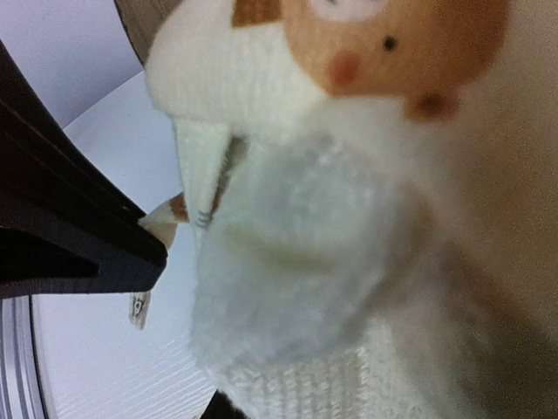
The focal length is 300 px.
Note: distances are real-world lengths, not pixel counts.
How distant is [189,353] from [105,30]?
0.451m

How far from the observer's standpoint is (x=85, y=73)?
1.234ft

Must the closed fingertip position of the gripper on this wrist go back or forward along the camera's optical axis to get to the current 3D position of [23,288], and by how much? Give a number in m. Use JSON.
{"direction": "back", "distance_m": 0.038}

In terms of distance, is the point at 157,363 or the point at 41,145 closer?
the point at 41,145

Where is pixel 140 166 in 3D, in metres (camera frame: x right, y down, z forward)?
(-0.127, -0.042, 0.267)

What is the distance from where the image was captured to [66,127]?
15.41 inches

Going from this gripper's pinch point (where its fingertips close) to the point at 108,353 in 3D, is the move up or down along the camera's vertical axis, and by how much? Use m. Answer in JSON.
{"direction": "down", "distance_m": 0.049}

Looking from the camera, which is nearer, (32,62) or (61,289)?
(61,289)

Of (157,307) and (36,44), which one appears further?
(36,44)

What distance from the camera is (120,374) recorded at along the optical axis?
6.38 inches

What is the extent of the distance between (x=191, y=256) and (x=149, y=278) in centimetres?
12.9

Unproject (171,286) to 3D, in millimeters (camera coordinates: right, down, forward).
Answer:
(-68, 51, 189)

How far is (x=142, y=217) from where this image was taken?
70 millimetres

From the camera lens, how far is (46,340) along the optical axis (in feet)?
0.623

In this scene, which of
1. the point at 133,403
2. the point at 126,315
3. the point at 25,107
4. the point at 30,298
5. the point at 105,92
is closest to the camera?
the point at 25,107

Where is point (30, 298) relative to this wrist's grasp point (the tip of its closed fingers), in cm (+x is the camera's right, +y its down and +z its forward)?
(-24.0, 3.6, 12.7)

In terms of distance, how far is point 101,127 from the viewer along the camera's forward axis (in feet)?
1.123

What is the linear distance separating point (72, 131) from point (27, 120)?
42.0 cm

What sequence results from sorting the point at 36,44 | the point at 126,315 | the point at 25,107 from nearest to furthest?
1. the point at 25,107
2. the point at 126,315
3. the point at 36,44

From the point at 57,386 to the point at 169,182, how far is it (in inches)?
7.81

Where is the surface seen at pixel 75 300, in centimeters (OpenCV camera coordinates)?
(-16.4, 7.5, 20.4)

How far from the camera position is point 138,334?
0.175 meters

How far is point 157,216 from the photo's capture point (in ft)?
0.227

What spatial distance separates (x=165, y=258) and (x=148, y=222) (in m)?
0.011

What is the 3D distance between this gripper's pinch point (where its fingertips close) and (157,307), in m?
0.119

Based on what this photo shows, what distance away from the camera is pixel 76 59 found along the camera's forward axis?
0.353m

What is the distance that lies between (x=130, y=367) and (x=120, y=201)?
15.5 centimetres
